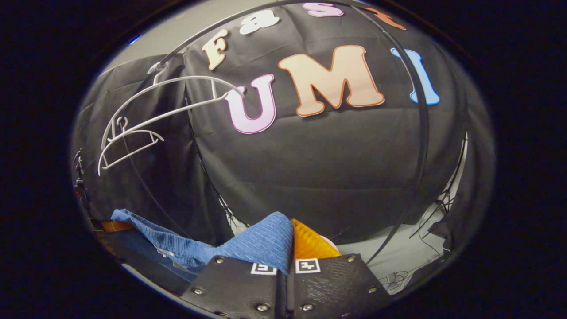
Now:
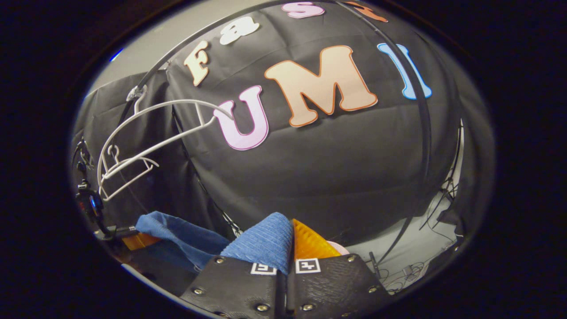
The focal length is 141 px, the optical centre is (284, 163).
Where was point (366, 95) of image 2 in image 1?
[374, 94]
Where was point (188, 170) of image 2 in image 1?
[191, 150]
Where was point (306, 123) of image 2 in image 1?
[313, 113]
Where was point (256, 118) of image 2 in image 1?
[264, 104]
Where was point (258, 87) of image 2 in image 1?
[271, 76]
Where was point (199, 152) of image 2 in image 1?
[205, 132]
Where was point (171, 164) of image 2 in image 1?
[175, 142]
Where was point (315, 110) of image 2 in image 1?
[323, 102]
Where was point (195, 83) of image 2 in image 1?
[210, 67]
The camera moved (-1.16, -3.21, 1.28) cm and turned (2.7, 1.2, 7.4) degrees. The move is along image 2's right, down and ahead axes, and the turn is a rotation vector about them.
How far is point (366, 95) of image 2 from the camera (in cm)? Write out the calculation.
Match in image 1: (374, 94)
Lens distortion: too large to triangulate
Depth ~ 38.0 cm
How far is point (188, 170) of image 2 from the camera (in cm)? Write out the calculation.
Match in image 1: (191, 150)
Lens distortion: too large to triangulate
Depth ~ 76.9 cm
